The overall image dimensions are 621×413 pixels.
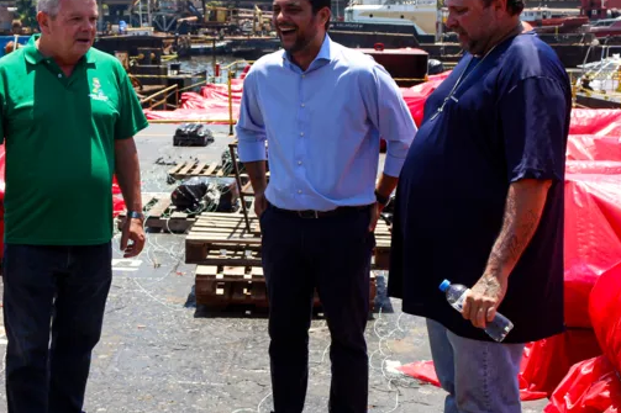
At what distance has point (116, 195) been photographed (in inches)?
381

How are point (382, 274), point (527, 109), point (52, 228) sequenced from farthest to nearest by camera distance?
point (382, 274) > point (52, 228) > point (527, 109)

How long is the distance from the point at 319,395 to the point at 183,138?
395 inches

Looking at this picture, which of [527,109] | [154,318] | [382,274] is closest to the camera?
[527,109]

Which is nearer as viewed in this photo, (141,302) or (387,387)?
(387,387)

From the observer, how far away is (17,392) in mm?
3988

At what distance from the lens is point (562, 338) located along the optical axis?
5.02m

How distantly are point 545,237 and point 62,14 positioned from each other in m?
1.98

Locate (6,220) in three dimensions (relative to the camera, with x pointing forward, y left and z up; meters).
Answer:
(4.03, 1.22, -0.05)

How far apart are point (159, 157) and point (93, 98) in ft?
31.7

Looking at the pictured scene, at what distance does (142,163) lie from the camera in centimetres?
1328

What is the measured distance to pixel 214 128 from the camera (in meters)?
17.6

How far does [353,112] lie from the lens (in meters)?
4.08

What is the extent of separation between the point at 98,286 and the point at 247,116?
38.2 inches

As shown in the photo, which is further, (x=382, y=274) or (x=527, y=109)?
(x=382, y=274)

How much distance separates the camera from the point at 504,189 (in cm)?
329

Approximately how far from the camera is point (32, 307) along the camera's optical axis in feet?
13.0

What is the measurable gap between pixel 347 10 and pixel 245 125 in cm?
7309

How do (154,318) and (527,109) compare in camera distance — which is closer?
(527,109)

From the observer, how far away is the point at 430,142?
3.41m

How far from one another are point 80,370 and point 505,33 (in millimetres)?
2203

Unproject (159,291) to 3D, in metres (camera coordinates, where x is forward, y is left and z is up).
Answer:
(7.12, 1.06, -0.60)

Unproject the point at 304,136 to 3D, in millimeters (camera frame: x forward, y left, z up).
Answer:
(4060, 26, 280)
